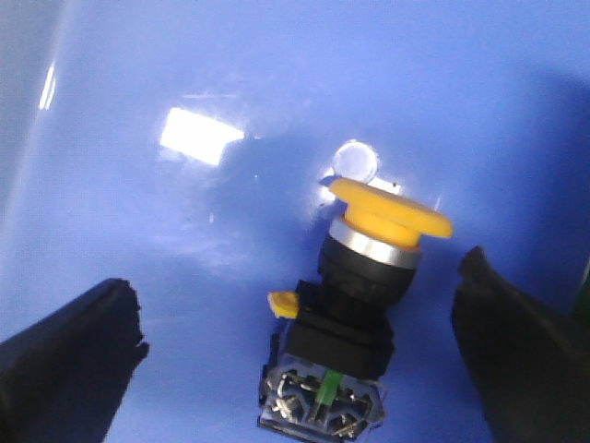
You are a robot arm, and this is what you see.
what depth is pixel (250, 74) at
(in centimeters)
15.6 cm.

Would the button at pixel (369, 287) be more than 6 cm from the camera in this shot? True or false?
true

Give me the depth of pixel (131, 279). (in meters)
Somewhere near 0.160 m.

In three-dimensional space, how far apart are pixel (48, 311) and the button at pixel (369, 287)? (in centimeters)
About 11.3 cm, straight-line.

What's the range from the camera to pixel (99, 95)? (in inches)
6.1 in from the camera.

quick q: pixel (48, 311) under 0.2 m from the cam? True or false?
true

